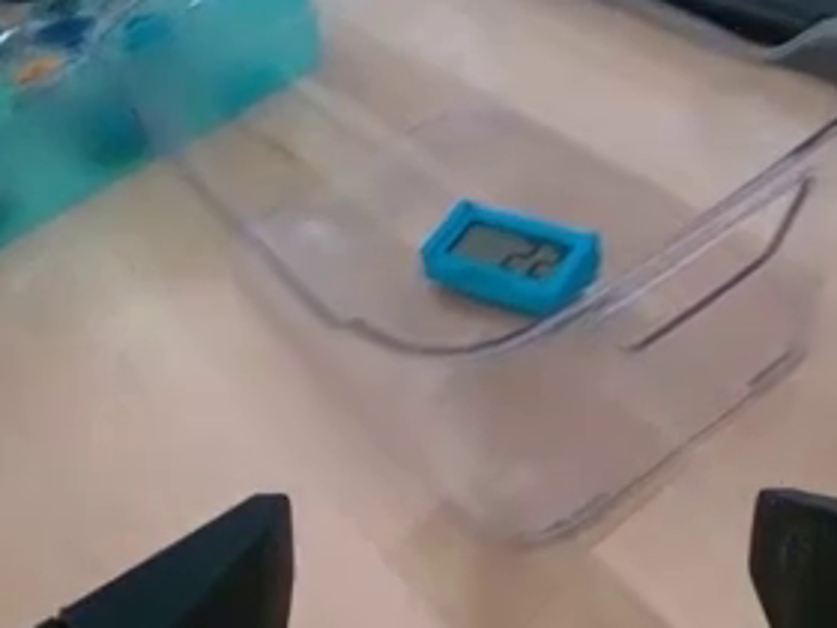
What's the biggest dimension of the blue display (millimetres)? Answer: 69mm.
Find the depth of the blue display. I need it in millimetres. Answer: 377mm.
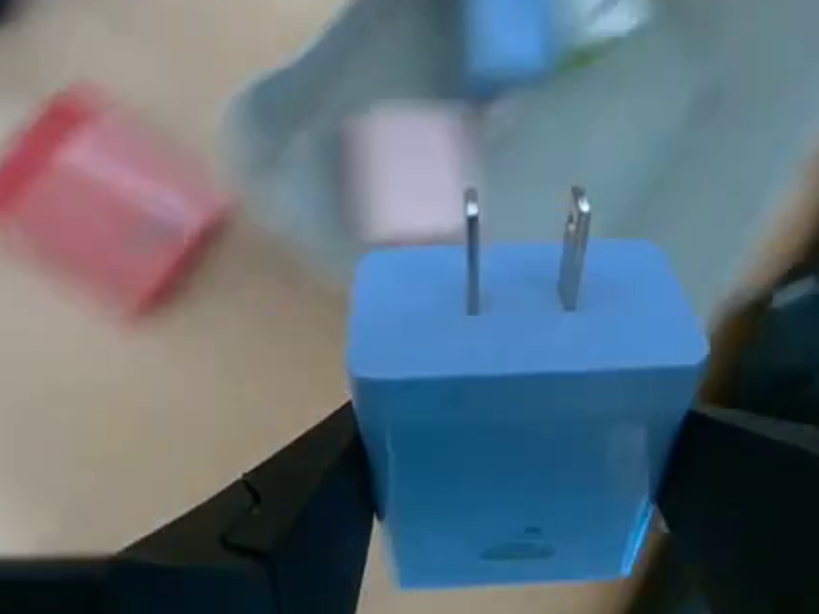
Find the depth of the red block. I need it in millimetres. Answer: 184mm.
